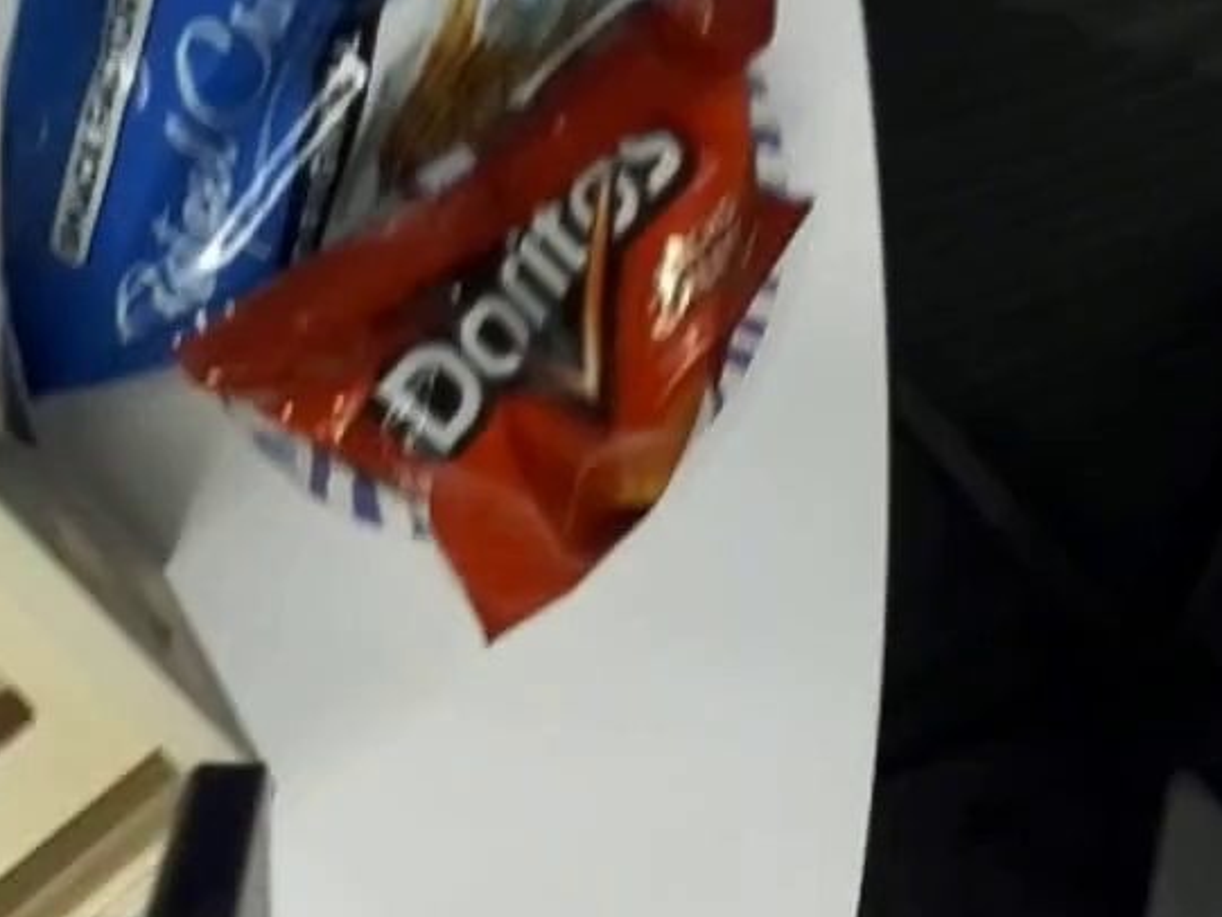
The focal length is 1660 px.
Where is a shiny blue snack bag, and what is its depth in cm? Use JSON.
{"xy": [168, 114], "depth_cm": 32.1}
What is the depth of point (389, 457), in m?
0.346
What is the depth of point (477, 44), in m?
0.334
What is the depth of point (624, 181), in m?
0.345
